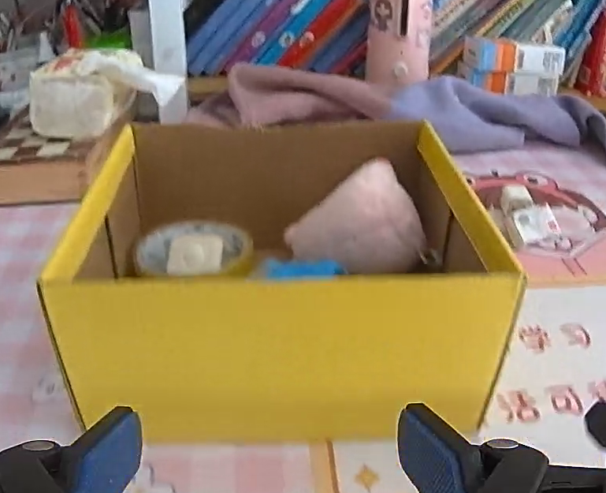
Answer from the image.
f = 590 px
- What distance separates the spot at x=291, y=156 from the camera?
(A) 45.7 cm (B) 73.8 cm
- A
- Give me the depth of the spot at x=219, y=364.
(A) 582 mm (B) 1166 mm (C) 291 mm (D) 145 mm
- C
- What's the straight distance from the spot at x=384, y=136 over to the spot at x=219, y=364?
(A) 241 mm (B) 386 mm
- A
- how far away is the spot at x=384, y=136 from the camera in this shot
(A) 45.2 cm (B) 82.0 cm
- A
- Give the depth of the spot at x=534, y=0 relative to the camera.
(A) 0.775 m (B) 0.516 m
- A
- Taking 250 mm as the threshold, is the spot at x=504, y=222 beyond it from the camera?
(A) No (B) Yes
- B
